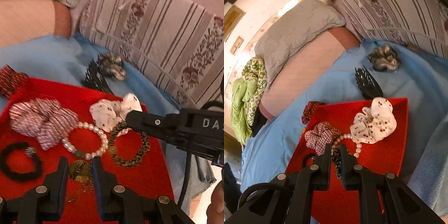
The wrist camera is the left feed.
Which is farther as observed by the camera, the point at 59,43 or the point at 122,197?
the point at 59,43

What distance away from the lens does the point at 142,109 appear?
0.953ft

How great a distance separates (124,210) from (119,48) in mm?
544

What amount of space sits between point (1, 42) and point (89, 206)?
560 mm

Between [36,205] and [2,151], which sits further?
[2,151]

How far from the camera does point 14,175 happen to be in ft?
0.413

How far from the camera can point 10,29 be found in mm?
375

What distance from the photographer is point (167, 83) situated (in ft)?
1.449

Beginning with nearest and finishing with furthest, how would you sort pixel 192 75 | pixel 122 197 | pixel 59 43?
pixel 122 197
pixel 192 75
pixel 59 43

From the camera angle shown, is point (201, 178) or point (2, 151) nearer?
point (2, 151)

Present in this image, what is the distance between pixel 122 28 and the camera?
48.0 centimetres

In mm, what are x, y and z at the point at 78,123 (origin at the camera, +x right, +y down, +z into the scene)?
(-52, 18, 228)

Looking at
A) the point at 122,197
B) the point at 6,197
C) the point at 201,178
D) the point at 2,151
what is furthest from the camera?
the point at 201,178

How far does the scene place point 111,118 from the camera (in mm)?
228

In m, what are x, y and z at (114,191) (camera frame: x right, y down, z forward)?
(0.003, 0.045, 0.077)

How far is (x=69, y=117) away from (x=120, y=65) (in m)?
0.280

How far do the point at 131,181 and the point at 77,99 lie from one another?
0.574ft

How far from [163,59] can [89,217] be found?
1.474ft

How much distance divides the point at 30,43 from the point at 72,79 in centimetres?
28.2

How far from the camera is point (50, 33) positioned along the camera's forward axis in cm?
51.1

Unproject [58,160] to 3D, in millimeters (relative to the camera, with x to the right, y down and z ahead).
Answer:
(-67, 61, 171)

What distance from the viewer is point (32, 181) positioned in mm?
135

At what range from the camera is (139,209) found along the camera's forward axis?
62mm
